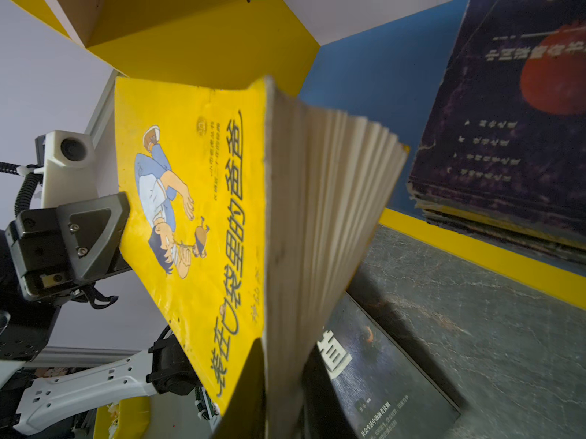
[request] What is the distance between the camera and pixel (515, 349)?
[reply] 0.246 m
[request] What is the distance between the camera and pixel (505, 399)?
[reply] 0.242 m
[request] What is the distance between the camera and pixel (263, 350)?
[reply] 0.081 m
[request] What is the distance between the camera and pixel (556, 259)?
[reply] 0.134 m
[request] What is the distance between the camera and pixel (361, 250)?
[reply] 0.091 m
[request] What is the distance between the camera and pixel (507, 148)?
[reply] 0.122 m
